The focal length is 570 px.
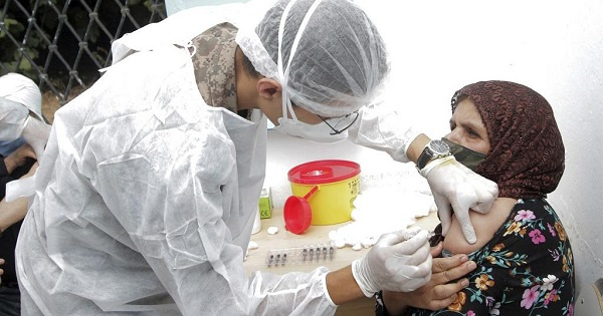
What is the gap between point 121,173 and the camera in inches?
44.9

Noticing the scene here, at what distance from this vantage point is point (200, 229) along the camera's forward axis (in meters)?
1.16

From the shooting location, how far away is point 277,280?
1.37m

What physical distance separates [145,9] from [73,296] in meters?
1.84

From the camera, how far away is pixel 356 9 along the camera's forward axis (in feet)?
3.95

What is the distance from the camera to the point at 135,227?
1176 mm

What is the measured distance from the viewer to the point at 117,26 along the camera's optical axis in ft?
9.61

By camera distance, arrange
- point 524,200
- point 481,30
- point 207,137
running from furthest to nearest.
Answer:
point 481,30 → point 524,200 → point 207,137

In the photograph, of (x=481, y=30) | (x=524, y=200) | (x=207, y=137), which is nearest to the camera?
(x=207, y=137)

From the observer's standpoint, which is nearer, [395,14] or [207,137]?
[207,137]

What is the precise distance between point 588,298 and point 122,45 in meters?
1.31

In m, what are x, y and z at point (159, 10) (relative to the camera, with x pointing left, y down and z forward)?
(0.65, -0.67, 2.61)

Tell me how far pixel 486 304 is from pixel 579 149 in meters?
0.57

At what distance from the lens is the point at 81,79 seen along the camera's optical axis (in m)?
2.99

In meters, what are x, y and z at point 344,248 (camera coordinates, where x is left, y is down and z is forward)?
(-0.16, 0.33, 2.08)

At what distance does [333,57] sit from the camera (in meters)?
1.18

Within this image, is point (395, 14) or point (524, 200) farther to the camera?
point (395, 14)

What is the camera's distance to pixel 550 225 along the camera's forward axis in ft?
4.43

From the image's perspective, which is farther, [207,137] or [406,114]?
[406,114]

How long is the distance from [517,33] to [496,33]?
0.13 m

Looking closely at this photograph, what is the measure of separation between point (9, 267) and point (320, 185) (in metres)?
1.19

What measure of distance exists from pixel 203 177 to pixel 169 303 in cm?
43

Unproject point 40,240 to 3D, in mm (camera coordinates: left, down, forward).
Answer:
(602, 190, 1322)
